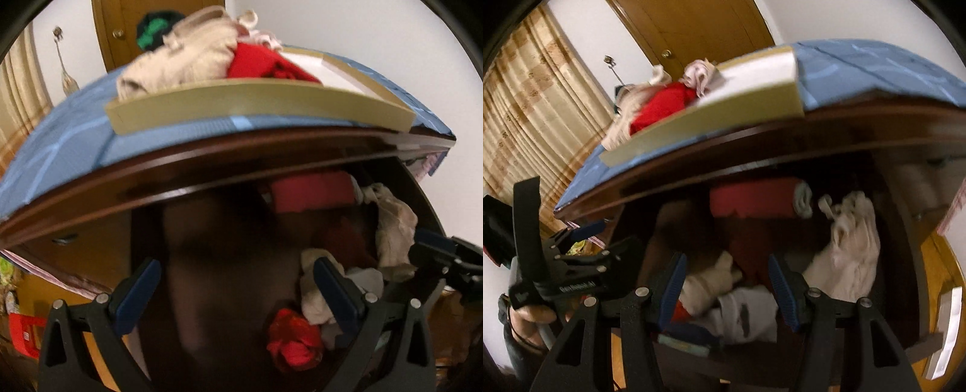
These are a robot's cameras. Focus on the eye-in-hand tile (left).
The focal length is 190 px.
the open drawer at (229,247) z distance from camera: 23 cm
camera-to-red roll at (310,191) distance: 23 cm
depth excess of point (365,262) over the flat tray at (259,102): 9 cm
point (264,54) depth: 10 cm
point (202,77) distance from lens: 12 cm
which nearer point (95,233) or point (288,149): Point (288,149)
